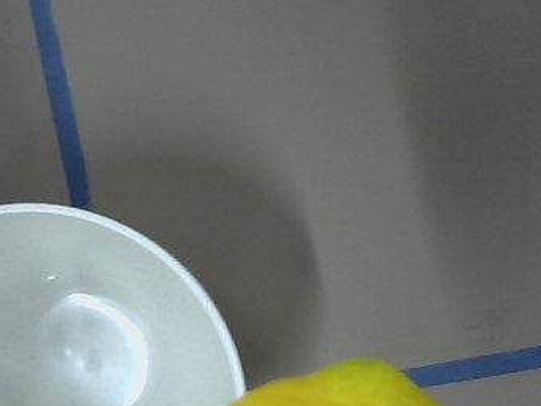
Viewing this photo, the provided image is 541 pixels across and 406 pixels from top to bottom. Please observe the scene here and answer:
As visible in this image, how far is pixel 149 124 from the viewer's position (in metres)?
0.330

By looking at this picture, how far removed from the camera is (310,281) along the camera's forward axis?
33.0cm

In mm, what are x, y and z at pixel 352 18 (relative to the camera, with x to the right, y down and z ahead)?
(36, -80, 323)

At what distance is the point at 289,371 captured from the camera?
33.3 cm

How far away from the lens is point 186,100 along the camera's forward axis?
12.93 inches

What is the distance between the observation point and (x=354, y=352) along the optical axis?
0.330 meters

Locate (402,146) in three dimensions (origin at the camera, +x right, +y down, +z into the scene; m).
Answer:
(0.058, -0.025, 0.325)

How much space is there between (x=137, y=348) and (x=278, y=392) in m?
0.205

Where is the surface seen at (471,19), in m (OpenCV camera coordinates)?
(0.086, -0.078, 0.320)

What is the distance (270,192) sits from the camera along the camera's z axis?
1.078 ft

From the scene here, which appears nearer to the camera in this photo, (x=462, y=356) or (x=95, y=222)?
(x=95, y=222)

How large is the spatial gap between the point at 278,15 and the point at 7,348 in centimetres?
19.2

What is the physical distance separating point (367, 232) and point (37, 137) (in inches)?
6.04

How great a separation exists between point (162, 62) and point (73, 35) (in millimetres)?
41

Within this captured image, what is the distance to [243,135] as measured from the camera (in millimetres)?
328

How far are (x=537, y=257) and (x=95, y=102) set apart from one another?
8.13 inches

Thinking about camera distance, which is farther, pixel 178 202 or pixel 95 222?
pixel 178 202

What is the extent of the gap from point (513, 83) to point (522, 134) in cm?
2.2

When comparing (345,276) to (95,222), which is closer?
(95,222)

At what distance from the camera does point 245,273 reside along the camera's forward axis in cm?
33.2

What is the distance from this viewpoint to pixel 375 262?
0.328 meters
